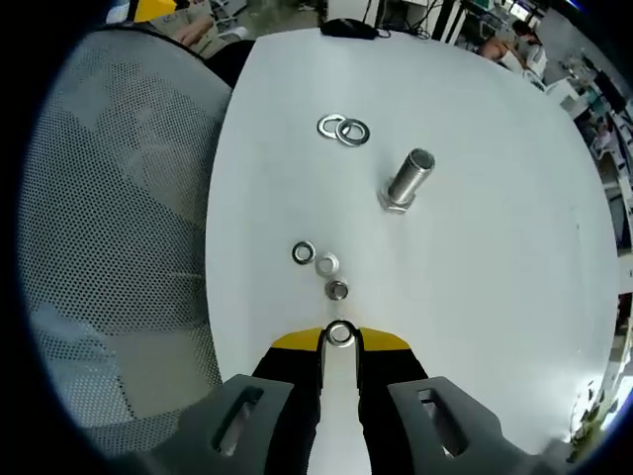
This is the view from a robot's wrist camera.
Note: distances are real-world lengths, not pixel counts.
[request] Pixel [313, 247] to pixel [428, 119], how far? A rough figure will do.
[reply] 9 inches
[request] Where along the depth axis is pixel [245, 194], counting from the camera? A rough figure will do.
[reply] 8 inches
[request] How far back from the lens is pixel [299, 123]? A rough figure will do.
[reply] 8 inches
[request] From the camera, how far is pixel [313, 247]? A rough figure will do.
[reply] 7 inches
